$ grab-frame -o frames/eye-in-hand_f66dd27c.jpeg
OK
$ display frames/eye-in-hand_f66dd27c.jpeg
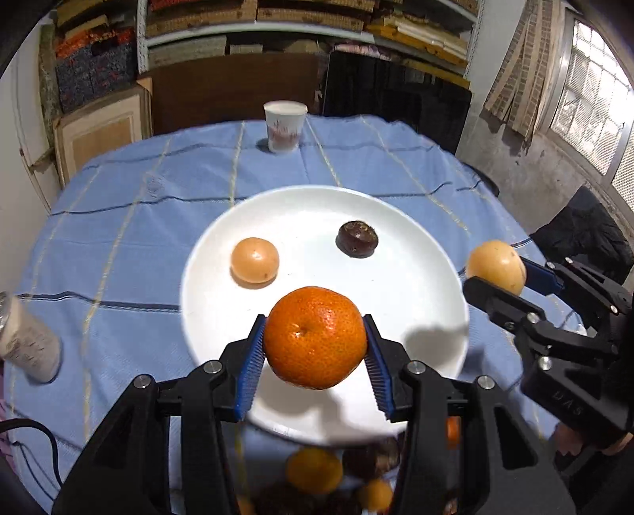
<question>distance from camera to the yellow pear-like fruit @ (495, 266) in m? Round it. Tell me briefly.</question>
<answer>The depth of the yellow pear-like fruit @ (495, 266) is 0.11 metres.</answer>
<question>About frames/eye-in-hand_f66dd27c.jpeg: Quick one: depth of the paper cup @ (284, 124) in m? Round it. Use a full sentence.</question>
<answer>From the lens, the paper cup @ (284, 124) is about 0.35 metres away.</answer>
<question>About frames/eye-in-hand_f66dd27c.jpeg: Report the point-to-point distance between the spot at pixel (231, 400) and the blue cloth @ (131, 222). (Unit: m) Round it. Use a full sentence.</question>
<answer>In the real scene, the spot at pixel (231, 400) and the blue cloth @ (131, 222) are separated by 0.31 metres, point to point.</answer>
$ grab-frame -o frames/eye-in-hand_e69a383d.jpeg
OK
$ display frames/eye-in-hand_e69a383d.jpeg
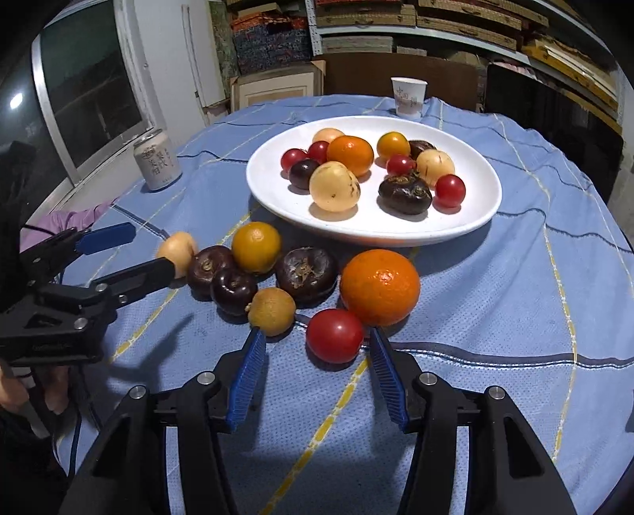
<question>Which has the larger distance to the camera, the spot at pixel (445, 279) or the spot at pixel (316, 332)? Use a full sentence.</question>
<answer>Of the pair the spot at pixel (445, 279) and the spot at pixel (316, 332), the one farther out is the spot at pixel (445, 279).</answer>
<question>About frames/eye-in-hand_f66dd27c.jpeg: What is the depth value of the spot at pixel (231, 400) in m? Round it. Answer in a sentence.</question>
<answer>The camera's distance to the spot at pixel (231, 400) comes out to 0.06 metres.</answer>
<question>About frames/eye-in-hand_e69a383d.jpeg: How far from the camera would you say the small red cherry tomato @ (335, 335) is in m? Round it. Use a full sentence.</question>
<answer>The estimated depth of the small red cherry tomato @ (335, 335) from the camera is 0.12 metres.</answer>
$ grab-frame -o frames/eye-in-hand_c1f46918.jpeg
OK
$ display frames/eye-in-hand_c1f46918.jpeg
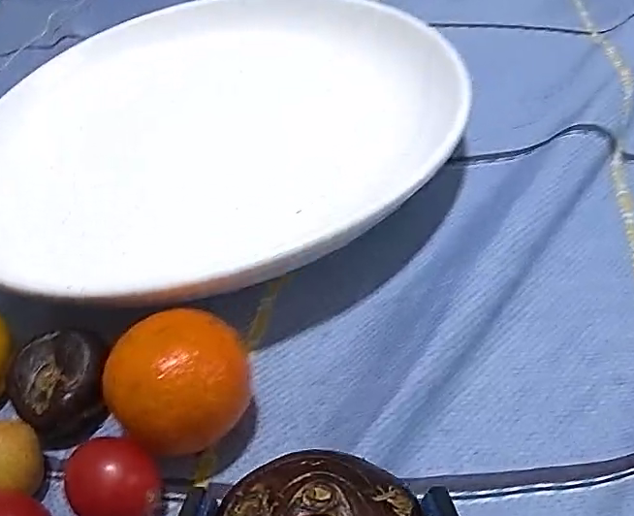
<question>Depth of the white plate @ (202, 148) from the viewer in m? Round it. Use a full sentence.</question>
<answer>In camera coordinates, the white plate @ (202, 148) has a depth of 0.29 metres.</answer>
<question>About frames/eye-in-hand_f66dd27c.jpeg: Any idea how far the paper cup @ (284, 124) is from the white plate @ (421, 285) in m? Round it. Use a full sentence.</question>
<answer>Between the paper cup @ (284, 124) and the white plate @ (421, 285), the distance is 0.32 metres.</answer>
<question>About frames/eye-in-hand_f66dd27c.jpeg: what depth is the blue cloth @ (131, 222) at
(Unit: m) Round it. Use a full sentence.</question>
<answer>The blue cloth @ (131, 222) appears at a camera distance of 0.26 metres.</answer>
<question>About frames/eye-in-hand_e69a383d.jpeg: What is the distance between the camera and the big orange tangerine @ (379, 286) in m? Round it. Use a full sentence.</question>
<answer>From where the picture was taken, the big orange tangerine @ (379, 286) is about 0.12 metres away.</answer>
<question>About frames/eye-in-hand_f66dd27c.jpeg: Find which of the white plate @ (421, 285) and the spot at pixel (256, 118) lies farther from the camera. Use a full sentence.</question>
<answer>Of the two, the white plate @ (421, 285) and the spot at pixel (256, 118), the farther is the spot at pixel (256, 118).</answer>
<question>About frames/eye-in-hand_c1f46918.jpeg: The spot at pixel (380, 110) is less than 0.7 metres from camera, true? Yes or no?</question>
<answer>Yes</answer>
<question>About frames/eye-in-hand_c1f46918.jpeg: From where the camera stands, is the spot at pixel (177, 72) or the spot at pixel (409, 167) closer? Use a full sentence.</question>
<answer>Of the spot at pixel (177, 72) and the spot at pixel (409, 167), nearest the camera position is the spot at pixel (409, 167).</answer>
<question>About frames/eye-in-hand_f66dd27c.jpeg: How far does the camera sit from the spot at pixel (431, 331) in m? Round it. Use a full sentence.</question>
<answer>Looking through the camera, the spot at pixel (431, 331) is about 0.21 metres away.</answer>
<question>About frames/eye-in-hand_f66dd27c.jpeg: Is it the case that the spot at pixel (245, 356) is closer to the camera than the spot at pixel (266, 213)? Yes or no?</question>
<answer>Yes</answer>
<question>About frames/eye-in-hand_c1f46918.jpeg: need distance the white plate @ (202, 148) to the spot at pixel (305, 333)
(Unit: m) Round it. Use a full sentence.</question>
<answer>The spot at pixel (305, 333) lies at a distance from the white plate @ (202, 148) of about 0.13 metres.</answer>
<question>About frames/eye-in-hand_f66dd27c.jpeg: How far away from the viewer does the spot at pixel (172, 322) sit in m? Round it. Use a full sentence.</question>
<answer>Seen from the camera, the spot at pixel (172, 322) lies at a depth of 0.19 metres.</answer>
